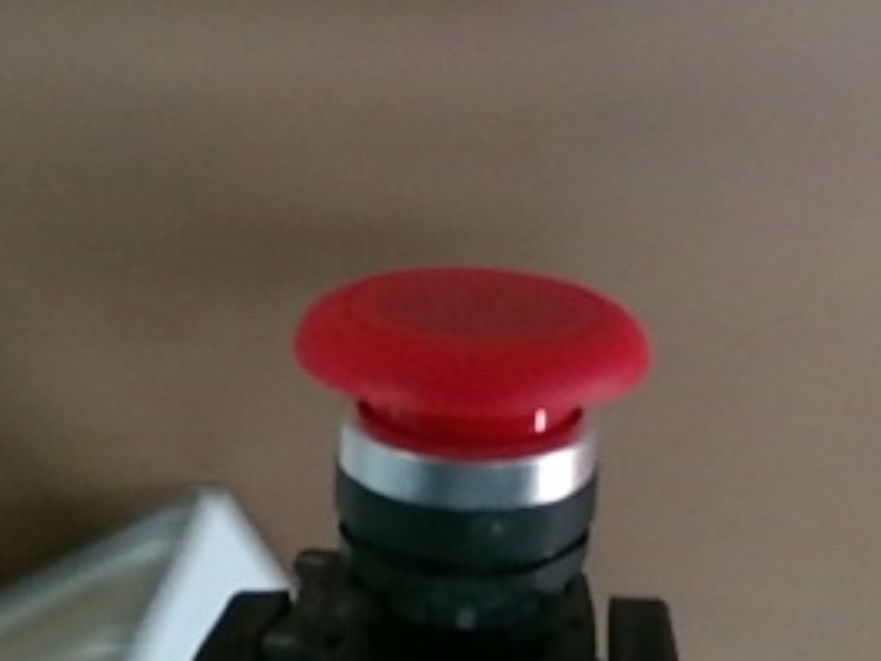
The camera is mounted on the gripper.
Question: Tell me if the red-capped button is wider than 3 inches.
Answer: no

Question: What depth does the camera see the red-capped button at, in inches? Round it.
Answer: 5 inches

